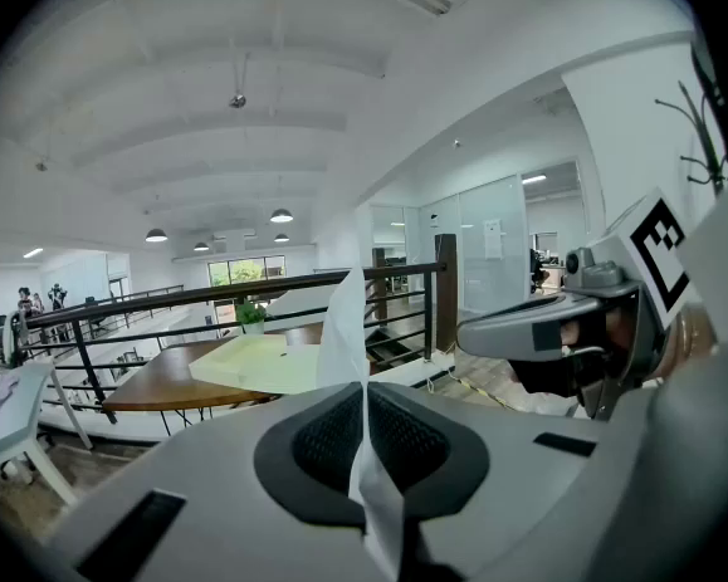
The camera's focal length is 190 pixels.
Input: For this image, is the camera closer to point (366, 235) or not, when compared with point (356, 392)?
Output: No.
Input: For this image, is the camera closer to point (531, 265) or not, when compared with point (400, 309)?
Output: Yes.
Input: For this image, is the camera closer to point (258, 195) or not, when compared with point (493, 177)?
Output: No.
Input: how far away is point (485, 170) from the camera in this shot
Output: 2.57 m.
Input: need distance point (531, 265) to point (400, 309)
Output: 2.49 m.
Input: Straight-line distance, point (485, 170) to point (366, 235)?
Output: 2.57 m.
Input: Based on this photo, what's the distance between point (356, 392) and point (258, 195)?
Output: 5.79 m.
